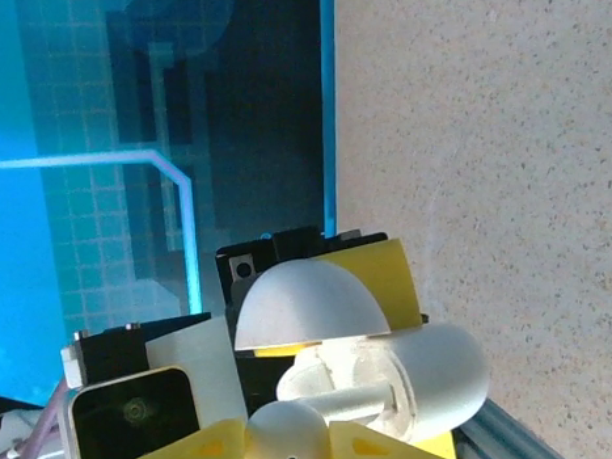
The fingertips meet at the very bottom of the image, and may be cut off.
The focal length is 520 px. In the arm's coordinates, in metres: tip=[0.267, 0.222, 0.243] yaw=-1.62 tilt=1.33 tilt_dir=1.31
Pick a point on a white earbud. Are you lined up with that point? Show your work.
White earbud: pixel (286, 447)
Spot straight below the gripper: (391, 429)
Offset right in the picture ≈ 0.009 m (as if seen from straight overhead; perspective puts the point's pixel left of the landing spot)
Offset up in the picture ≈ 0.005 m (as if seen from straight overhead; perspective puts the point's pixel below the landing spot)
Picture right, in the arm's axes = (cos(yaw), sin(yaw)) = (cos(-1.62), sin(-1.62)) = (-0.049, -0.999)
Picture up, in the arm's axes = (-sin(yaw), cos(yaw)) = (0.999, -0.049)
Move = offset right * picture right + offset up * picture up = 0.009 * (-0.049, -0.999) + 0.005 * (0.999, -0.049) = (0.005, -0.009) m
Goal = tip + move = (0.267, 0.222) + (0.005, -0.009) = (0.272, 0.213) m
Distance to move = sqrt(0.005^2 + (-0.009)^2) = 0.010 m
Lined up (within 0.02 m)? 0.010 < 0.02, so yes
